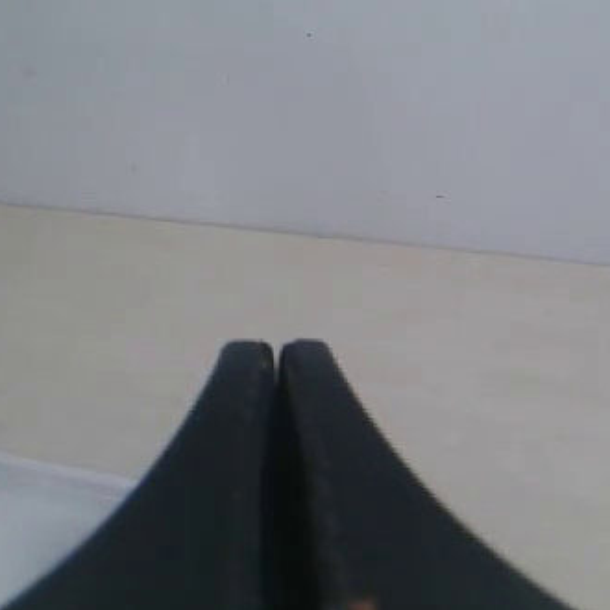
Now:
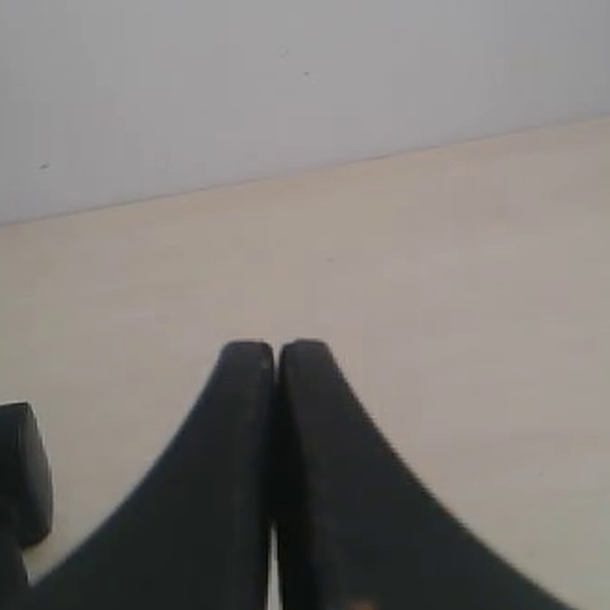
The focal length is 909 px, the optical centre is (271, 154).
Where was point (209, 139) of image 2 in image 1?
out of view
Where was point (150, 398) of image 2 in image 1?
[522, 532]
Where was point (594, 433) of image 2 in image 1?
out of view
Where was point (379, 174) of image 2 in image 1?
out of view
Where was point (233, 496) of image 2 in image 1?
on the gripper
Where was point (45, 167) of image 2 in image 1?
[436, 200]
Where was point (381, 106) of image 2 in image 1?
out of view
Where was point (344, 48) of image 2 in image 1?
out of view
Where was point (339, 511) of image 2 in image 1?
on the gripper
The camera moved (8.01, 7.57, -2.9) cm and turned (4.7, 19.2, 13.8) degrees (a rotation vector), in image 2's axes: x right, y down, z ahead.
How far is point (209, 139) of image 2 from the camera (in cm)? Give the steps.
Match in image 1: out of view, so can't triangulate
Estimated depth ≈ 69.1 cm
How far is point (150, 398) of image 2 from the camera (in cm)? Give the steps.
Match in image 1: (522, 532)
Lens distortion: small
With the camera's turn undone = (522, 532) rotated by (-4.7, -19.2, -13.8) degrees = (307, 566)
Shift in y = 566 − 398 = 168 px
Pixels from centre = 566 − 154 = 412 px
Depth = (focal length × move down − pixels from centre × move ahead) / shift = (909 × 7.57 − 412 × (-2.9)) / 168 = (6881.13 − (-1194.8)) / 168 = 8075.93 / 168 = 48.1 cm
